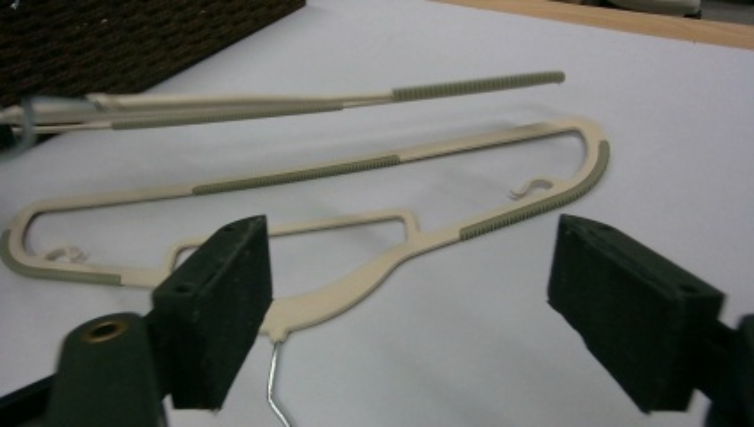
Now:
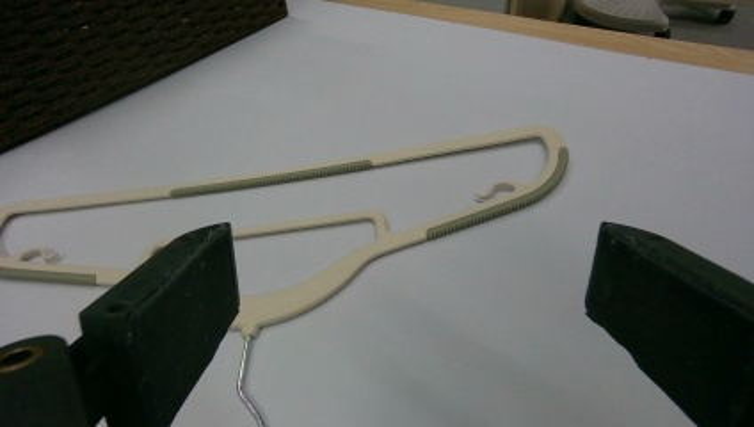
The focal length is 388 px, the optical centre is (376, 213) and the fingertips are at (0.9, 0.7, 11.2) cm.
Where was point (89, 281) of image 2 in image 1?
[114, 282]
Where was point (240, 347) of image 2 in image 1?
[269, 352]
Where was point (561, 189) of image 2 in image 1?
[602, 186]
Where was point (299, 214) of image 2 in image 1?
[326, 212]
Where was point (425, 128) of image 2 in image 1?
[455, 121]
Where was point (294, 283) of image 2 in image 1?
[322, 285]
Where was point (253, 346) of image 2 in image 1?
[282, 351]
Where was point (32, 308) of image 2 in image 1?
[60, 309]
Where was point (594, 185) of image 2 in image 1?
[639, 182]
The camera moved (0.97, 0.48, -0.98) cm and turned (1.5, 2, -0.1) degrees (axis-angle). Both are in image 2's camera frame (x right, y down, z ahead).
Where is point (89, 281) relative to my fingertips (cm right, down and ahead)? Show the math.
In image 1: (114, 282)
Lens distortion: small, but the parallax is too slight for a reliable depth
Estimated depth ~ 22.7 cm
Right of the camera ~ -17.0 cm
Down from the camera ~ 4.1 cm
From the fingertips = (right, down, depth) - fingertips = (-17.0, 4.1, 22.7) - (0.9, 0.7, 11.2) = (-17.9, 3.4, 11.5) cm
Between the fingers? no
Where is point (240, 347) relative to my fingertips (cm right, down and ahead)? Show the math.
In image 1: (269, 352)
Lens distortion: small
Corrected for the turn = (269, 352) rotated by (-1.5, -2, 0.1) degrees = (253, 365)
Shift in y = 365 - 347 = 18 px
Pixels from centre = 365 - 213 = 152 px
Depth = (focal length * move down - pixels from centre * move ahead) / shift = (388 * 0.48 - 152 * (-0.98)) / 18 = (186.24 - (-148.96)) / 18 = 335.2 / 18 = 18.6 cm
Right of the camera = (x - centre x) * depth / focal length = (240 - 376) * 18.6 / 388 = -6.5 cm
Down from the camera = (y - centre y) * depth / focal length = (347 - 213) * 18.6 / 388 = 6.4 cm
From the fingertips = (right, down, depth) - fingertips = (-6.5, 6.4, 18.6) - (0.9, 0.7, 11.2) = (-7.4, 5.7, 7.4) cm
Between the fingers? no
